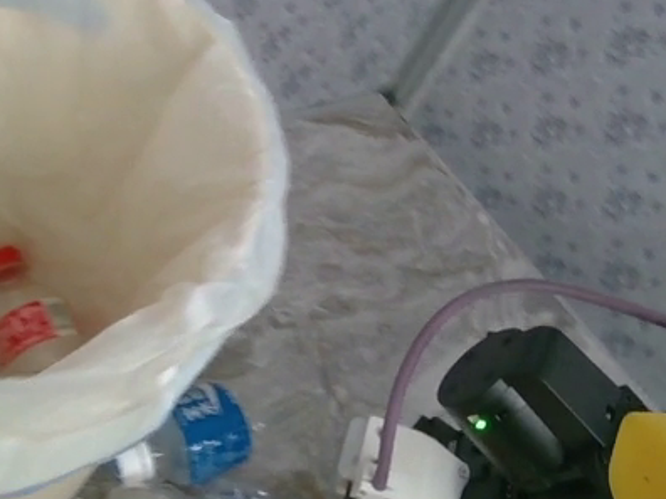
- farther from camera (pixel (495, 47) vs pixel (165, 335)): pixel (495, 47)
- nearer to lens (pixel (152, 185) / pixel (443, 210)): pixel (152, 185)
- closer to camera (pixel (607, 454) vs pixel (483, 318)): pixel (607, 454)
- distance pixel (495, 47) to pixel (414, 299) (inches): 13.4
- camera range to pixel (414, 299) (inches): 26.9
